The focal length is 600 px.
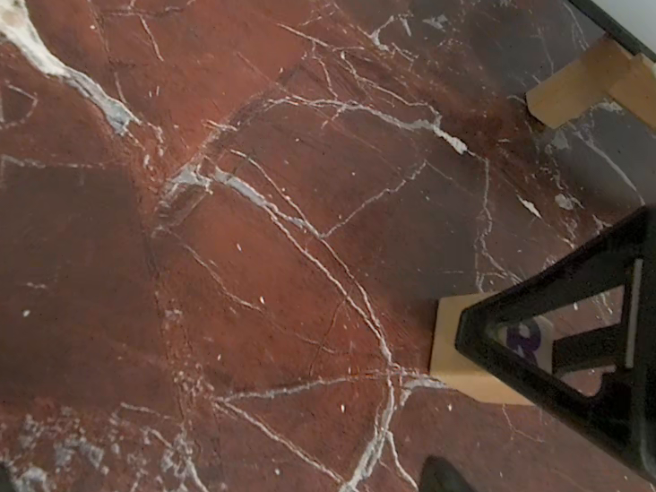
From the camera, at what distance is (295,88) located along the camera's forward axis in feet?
0.758

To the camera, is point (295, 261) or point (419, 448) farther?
point (419, 448)

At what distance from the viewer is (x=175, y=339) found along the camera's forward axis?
0.186 metres

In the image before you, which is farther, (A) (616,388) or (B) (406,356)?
(B) (406,356)

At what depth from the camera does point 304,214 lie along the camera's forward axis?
225mm

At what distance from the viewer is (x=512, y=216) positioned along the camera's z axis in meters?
0.300

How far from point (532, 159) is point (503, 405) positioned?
0.372 feet

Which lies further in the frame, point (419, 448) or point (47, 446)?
point (419, 448)

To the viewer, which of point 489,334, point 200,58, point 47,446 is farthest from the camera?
point 489,334

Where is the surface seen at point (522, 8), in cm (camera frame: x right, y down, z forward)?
(10.3, -12.2, 33.7)

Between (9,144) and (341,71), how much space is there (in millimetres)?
138

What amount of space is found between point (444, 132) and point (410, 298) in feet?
0.249

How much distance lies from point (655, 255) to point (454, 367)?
0.090 metres

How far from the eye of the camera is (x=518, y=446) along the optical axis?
274 millimetres

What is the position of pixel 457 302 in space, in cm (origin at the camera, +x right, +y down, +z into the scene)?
(4.8, 1.8, 25.9)

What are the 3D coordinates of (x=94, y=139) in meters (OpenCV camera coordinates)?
(-0.073, -0.031, 0.177)

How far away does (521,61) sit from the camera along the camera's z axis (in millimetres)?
328

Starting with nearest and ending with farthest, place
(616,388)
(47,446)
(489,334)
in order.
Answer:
1. (47,446)
2. (616,388)
3. (489,334)

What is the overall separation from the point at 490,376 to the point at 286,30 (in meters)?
0.142

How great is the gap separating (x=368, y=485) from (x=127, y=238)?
0.374ft

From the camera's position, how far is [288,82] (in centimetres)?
22.9

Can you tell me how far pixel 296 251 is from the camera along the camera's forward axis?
220 mm

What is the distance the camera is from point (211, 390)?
19.2 centimetres
